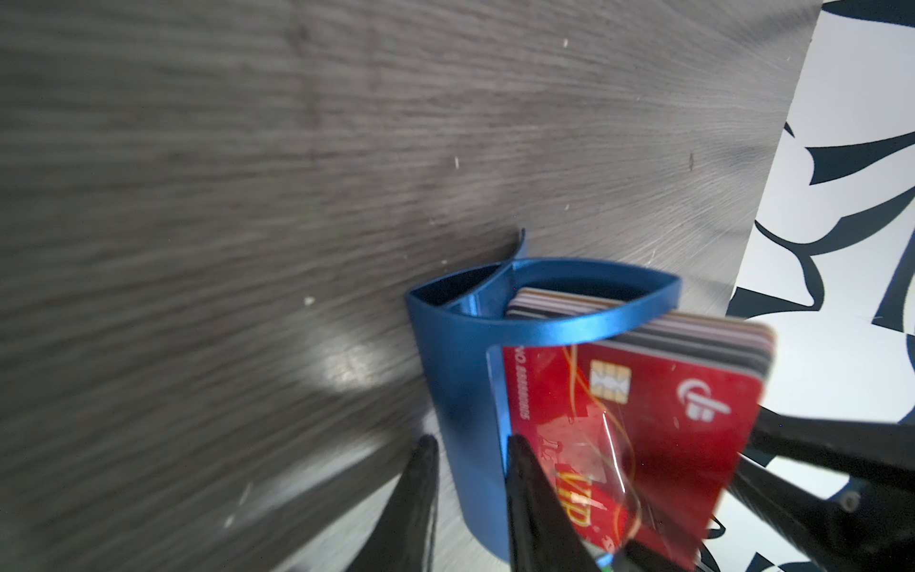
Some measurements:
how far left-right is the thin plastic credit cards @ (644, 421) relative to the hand The side-to-side move that centers the gripper on the thin plastic credit cards @ (644, 421) is 42 mm to the right.
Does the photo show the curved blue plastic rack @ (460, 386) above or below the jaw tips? The curved blue plastic rack @ (460, 386) appears above the jaw tips in the photo.
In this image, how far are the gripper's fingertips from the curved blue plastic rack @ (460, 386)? The gap between the jaw tips and the curved blue plastic rack @ (460, 386) is about 29 mm.
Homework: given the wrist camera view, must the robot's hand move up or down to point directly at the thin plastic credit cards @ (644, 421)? To point straight at the thin plastic credit cards @ (644, 421), the robot's hand shifts in its camera picture up.
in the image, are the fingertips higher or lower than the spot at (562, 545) The fingertips are higher in the image.
